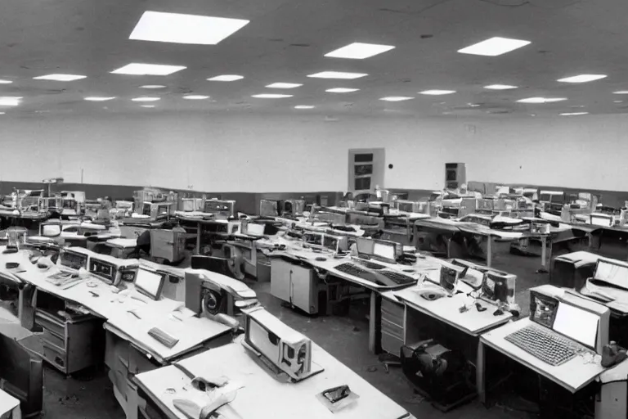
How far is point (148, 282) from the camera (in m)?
4.895
